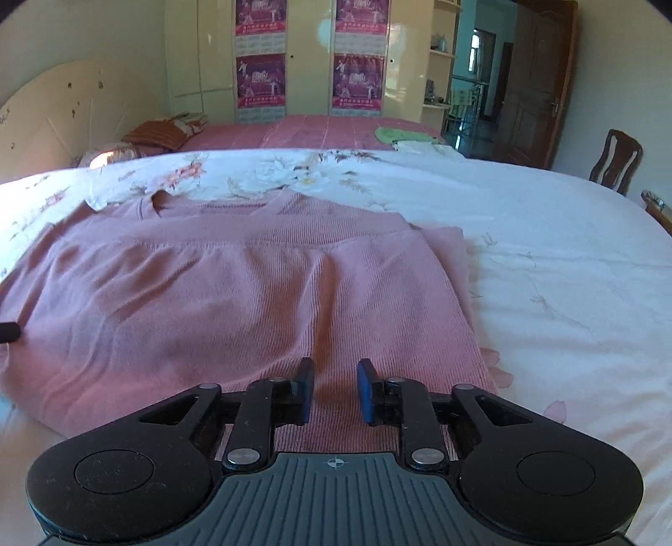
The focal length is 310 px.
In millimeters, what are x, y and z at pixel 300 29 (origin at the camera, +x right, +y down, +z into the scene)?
(-273, -1986, 1758)

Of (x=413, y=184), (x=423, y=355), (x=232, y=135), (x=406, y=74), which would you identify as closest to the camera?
(x=423, y=355)

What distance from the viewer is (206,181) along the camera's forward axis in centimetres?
39.6

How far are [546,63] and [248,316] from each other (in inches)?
130.46

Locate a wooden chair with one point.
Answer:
[615,162]

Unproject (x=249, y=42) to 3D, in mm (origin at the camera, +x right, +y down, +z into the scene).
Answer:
(-676, -1927, 1799)

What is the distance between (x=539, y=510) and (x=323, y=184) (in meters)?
0.396

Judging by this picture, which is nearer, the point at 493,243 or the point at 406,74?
the point at 493,243

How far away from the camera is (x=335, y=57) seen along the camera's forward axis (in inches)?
76.29

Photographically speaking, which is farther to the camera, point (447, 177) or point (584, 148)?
point (584, 148)

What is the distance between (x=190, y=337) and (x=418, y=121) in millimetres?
2708

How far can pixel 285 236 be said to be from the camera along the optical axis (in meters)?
0.279

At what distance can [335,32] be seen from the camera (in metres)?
1.787

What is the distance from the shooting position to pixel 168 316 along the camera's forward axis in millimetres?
196

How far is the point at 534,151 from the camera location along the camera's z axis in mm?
2354

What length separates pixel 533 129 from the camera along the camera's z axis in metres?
2.292

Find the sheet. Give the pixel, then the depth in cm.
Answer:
[567,261], 28.4 cm

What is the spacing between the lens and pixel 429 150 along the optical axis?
125.9 cm

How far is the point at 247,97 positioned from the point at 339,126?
111.4 centimetres

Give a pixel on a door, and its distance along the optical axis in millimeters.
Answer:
(534,84), 2081 millimeters

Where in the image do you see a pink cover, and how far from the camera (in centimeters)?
(303, 130), 148.1 centimeters
